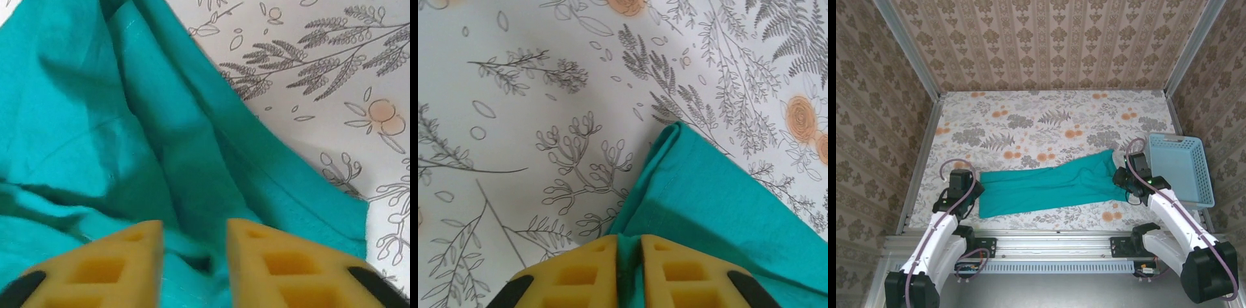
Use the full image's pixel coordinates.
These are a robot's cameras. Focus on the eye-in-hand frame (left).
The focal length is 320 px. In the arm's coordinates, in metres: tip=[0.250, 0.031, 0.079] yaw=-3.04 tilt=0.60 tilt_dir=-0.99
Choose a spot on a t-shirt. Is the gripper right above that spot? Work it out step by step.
T-shirt: pixel (53, 106)
Spot straight below the gripper: (228, 202)
Offset right in the image: about -0.074 m
Offset up in the image: about 0.045 m
Image right, in the arm's axes = (cos(yaw), sin(yaw)) = (cos(-3.04), sin(-3.04)) = (-0.995, -0.101)
Image up, in the arm's axes = (-sin(yaw), cos(yaw)) = (0.101, -0.995)
Move = offset right * image right + offset up * image up = -0.074 * (-0.995, -0.101) + 0.045 * (0.101, -0.995) = (0.078, -0.037) m
Goal = tip + move = (0.250, 0.031) + (0.078, -0.037) = (0.328, -0.006) m
Length of the move = sqrt(0.078^2 + (-0.037)^2) = 0.086 m
Lined up (within 0.02 m)? 0.086 >= 0.02, so no
